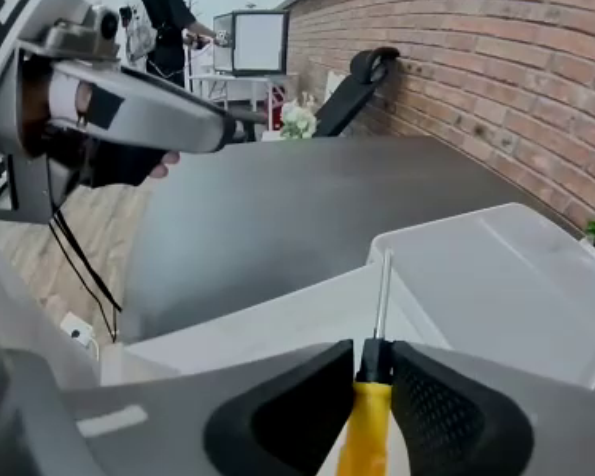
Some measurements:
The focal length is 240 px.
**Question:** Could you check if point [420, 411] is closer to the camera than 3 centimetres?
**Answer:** No.

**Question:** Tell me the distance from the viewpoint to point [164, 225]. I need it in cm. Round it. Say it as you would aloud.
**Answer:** Thirty-five centimetres.

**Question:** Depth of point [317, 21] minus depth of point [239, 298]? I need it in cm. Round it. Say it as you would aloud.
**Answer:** One hundred twenty centimetres.

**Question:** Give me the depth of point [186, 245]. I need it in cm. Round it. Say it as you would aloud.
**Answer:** Thirty-two centimetres.

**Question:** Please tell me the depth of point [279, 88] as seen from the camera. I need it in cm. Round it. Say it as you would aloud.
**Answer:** Two hundred two centimetres.

